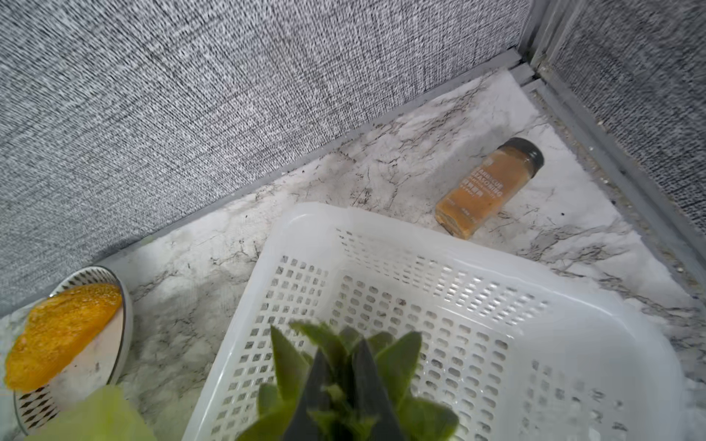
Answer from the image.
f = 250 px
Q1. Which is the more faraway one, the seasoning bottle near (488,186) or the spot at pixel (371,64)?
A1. The spot at pixel (371,64).

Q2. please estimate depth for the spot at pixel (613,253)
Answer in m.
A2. 0.230 m.

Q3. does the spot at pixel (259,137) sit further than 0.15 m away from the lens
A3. Yes.

